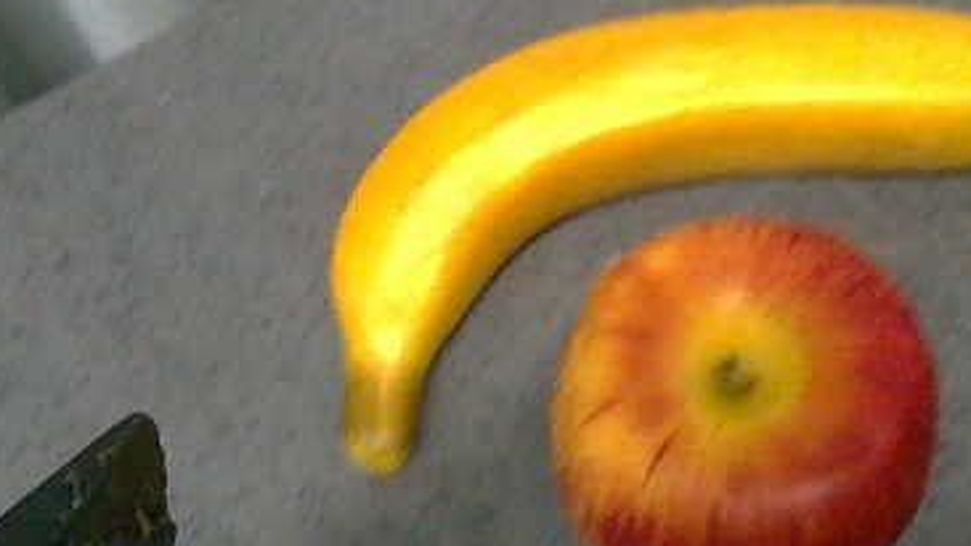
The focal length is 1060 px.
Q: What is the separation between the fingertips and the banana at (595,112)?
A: ~15.3 centimeters.
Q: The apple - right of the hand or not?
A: Yep.
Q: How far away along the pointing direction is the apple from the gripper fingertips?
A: ~5.6 centimeters.
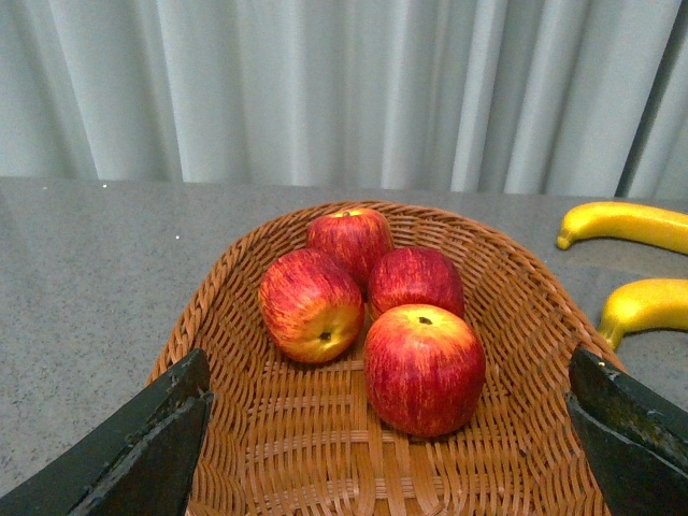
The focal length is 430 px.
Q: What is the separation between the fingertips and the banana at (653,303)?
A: ~33.6 centimeters.
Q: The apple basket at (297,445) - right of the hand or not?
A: Nope.
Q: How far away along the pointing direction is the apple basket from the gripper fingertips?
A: ~8.0 centimeters.
